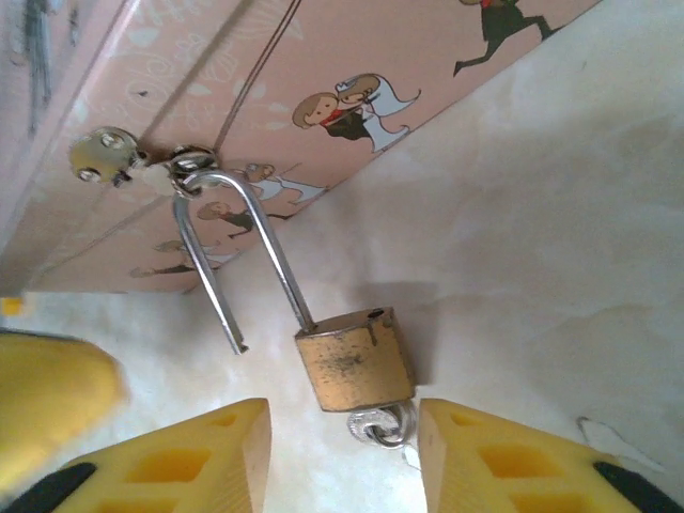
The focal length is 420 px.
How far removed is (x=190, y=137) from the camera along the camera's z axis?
104 mm

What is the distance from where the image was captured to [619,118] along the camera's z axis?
0.313 feet

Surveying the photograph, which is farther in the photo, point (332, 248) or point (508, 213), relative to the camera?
point (332, 248)

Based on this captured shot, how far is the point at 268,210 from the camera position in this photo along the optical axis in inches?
6.12

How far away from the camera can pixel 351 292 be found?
14.6 cm

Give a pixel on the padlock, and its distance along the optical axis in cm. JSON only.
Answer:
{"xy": [353, 369], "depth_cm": 11.8}

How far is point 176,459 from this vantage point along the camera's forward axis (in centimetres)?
7.1

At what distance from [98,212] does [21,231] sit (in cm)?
2.4

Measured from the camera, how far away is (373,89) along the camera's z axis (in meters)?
0.107

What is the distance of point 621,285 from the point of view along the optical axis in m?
0.093

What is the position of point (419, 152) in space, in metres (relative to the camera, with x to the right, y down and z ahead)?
(0.024, -0.034, 0.131)

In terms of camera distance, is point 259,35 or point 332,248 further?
point 332,248

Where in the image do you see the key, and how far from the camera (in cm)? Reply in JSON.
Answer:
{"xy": [379, 428], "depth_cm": 13.2}

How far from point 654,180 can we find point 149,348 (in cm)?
25.1

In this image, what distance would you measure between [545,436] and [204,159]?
9.8 centimetres

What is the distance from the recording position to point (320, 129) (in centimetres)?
11.7

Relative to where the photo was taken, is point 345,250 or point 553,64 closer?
point 553,64

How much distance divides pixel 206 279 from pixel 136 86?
5.3 centimetres

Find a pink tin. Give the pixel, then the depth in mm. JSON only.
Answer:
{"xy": [214, 107], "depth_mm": 97}

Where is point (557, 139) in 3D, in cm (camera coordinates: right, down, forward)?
(5.4, -3.0, 10.4)
